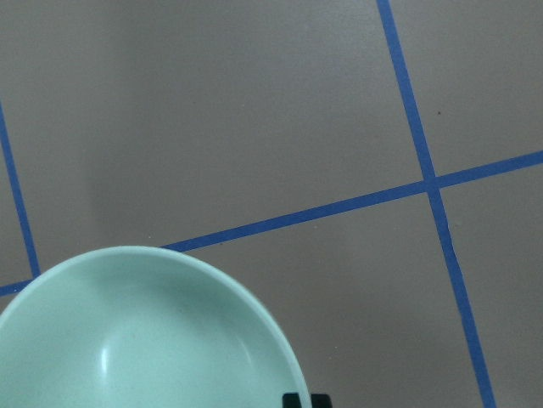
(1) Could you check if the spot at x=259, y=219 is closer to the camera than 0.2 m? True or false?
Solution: False.
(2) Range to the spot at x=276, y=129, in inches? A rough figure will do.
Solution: 14 in.
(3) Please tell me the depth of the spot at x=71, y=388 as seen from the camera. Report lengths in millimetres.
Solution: 177 mm.
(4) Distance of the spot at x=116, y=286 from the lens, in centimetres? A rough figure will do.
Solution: 18 cm.
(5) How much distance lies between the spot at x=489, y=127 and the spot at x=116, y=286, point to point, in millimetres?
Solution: 314 mm.
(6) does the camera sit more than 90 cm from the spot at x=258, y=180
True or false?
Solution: False.
